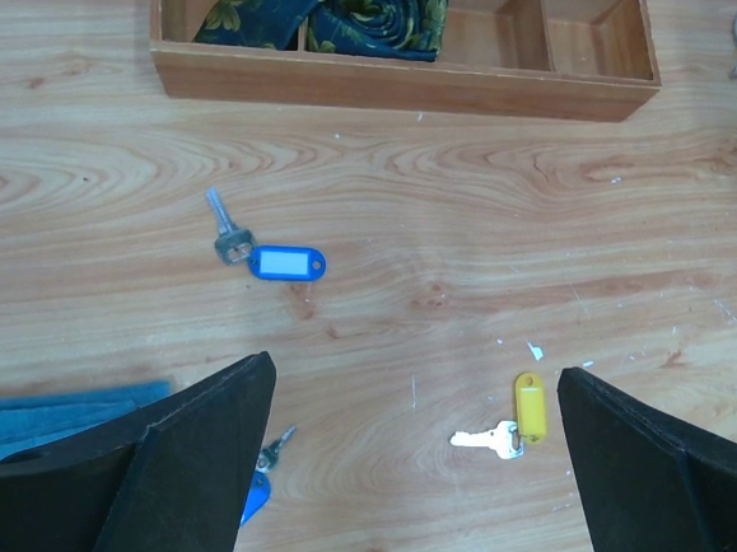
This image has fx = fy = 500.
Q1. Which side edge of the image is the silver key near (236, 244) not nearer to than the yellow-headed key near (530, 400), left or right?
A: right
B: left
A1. A

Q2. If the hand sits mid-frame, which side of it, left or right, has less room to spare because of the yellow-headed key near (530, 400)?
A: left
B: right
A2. B

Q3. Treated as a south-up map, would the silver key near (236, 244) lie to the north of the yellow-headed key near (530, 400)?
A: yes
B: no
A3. B

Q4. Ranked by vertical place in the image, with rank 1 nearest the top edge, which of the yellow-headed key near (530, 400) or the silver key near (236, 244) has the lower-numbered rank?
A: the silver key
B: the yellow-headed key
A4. A

